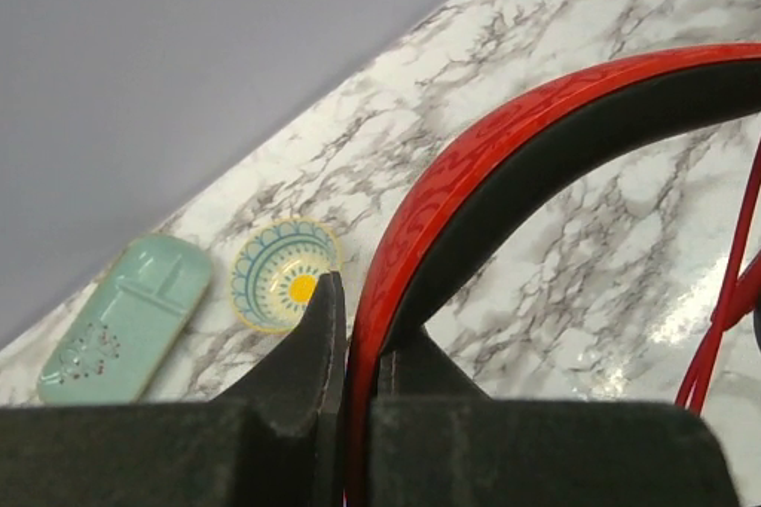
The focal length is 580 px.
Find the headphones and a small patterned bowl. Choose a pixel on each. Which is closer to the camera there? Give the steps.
Headphones: pixel (571, 125), depth ≈ 9.7 cm
Small patterned bowl: pixel (280, 263), depth ≈ 62.7 cm
Comparison: 9.7 < 62.7
Closer to the camera: headphones
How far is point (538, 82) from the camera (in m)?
0.686
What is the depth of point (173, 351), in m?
0.634
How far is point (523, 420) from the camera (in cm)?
3.5
